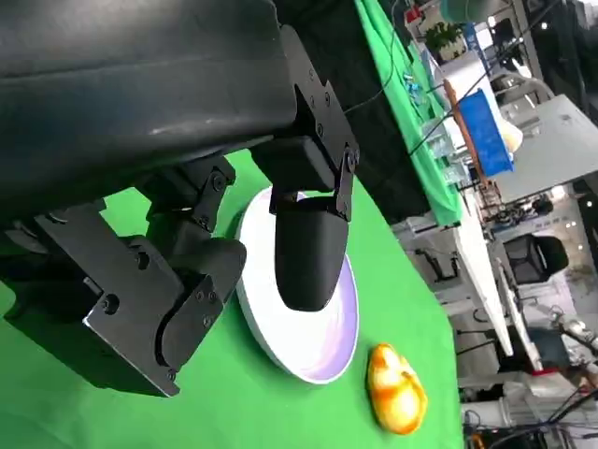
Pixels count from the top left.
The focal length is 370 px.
<question>Report the depth value at pixel (477, 372).
A: 1440 millimetres B: 713 millimetres C: 2909 millimetres D: 5877 millimetres</question>
<answer>C</answer>
<question>Of the plate at (327, 347) and pixel (412, 155), which lies nearer to the camera?
A: the plate at (327, 347) B: pixel (412, 155)</question>
<answer>A</answer>
<question>Depth estimate for pixel (545, 264), please.
A: 1629 millimetres B: 11502 millimetres C: 5996 millimetres D: 3125 millimetres</question>
<answer>D</answer>
<question>Which of pixel (583, 372) or pixel (381, 351) is the shorter distance from the camera?
A: pixel (583, 372) B: pixel (381, 351)</question>
<answer>B</answer>
